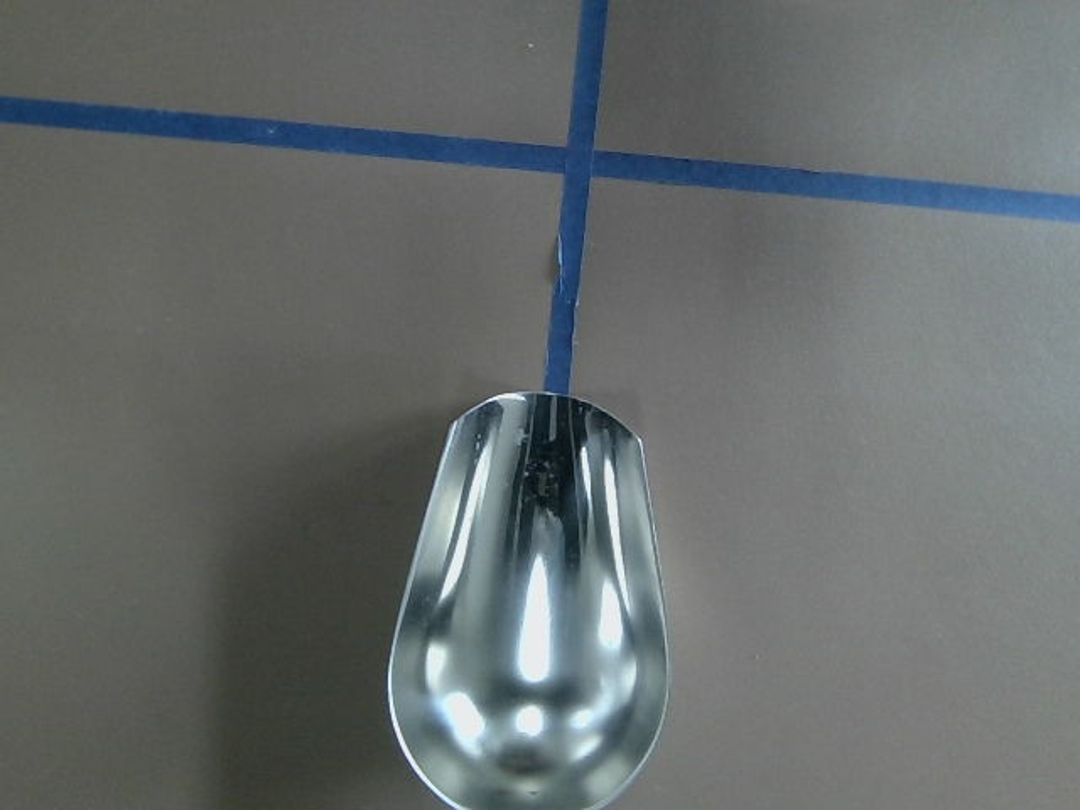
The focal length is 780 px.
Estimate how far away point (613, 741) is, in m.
0.277
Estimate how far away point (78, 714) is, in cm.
31.4
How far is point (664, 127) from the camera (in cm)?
30.2
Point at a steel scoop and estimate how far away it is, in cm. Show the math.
Position in the image: (530, 653)
Opposite edges: (404, 601), (662, 601)
Apparent size = 662 - 404 = 258 px
Real size: about 9.4 cm
Distance = focal length * real size / apparent size = 780 * 9.4 / 258 = 28.4 cm
